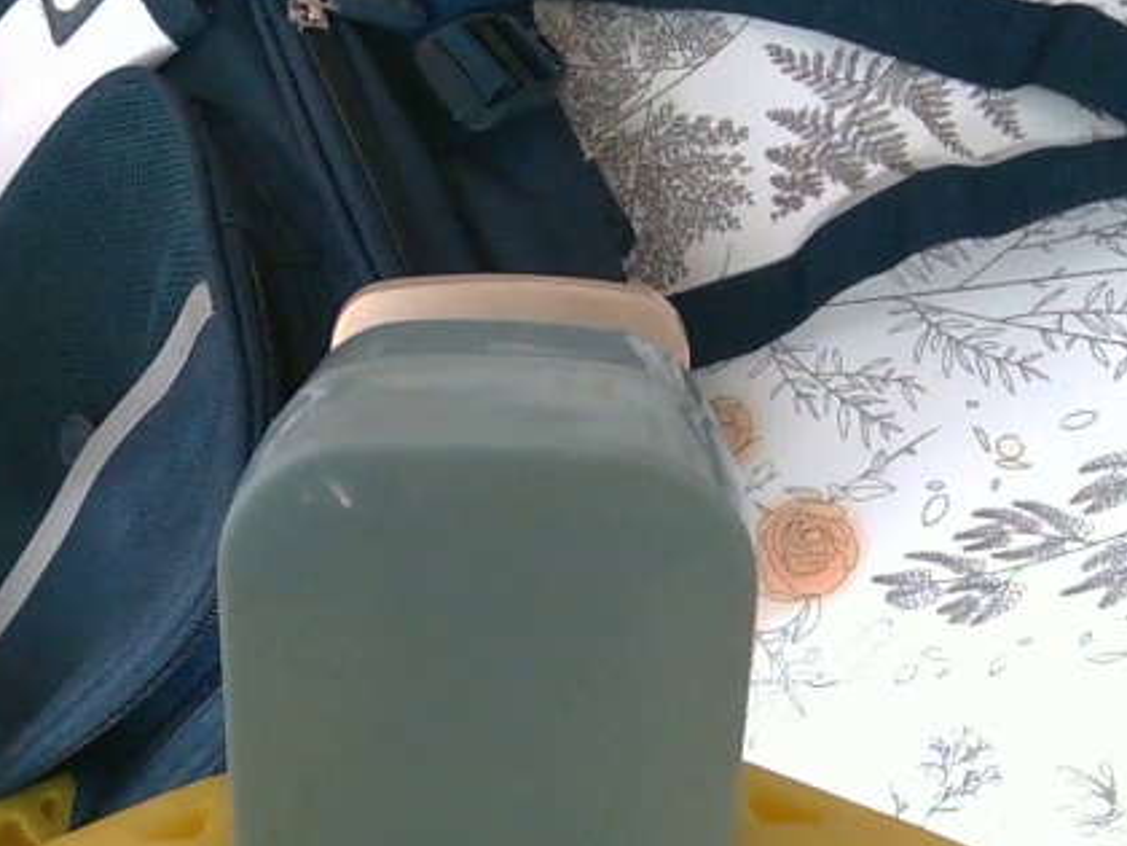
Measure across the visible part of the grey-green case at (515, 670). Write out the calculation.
Actual size ≈ 3.1 cm
Endpoints: (226, 670), (749, 670)
Size in the image = 749 − 226 = 523 px
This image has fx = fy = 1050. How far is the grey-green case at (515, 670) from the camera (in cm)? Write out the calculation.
Distance = focal length × actual size / size in the image = 1050 × 3.1 / 523 = 6.2 cm
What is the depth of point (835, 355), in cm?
28.6
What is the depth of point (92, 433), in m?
0.26
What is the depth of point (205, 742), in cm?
23.2
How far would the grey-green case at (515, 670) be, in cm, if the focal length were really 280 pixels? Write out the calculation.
Distance = focal length × actual size / size in the image = 280 × 3.1 / 523 = 1.7 cm
